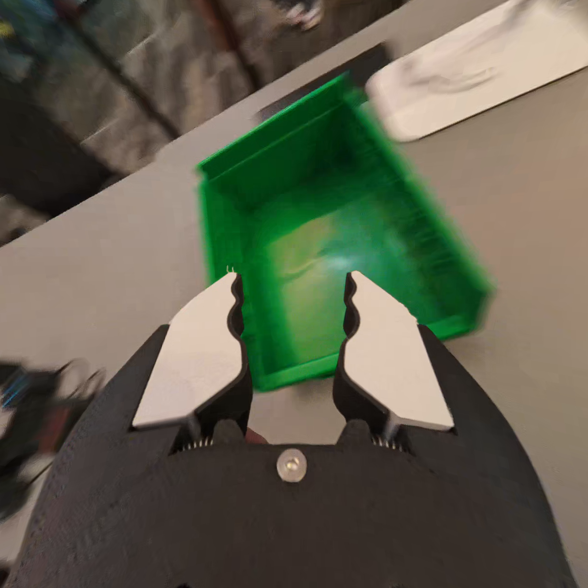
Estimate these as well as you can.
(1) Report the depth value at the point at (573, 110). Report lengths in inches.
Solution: Around 10.5 in.
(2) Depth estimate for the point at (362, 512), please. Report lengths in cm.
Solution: 4.3 cm or so.
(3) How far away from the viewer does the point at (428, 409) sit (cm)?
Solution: It's roughly 6.3 cm from the lens.
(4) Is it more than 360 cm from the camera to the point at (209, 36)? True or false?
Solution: False
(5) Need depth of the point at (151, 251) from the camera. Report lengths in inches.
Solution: Approximately 18.9 in.
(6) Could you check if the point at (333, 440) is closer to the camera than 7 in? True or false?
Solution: False
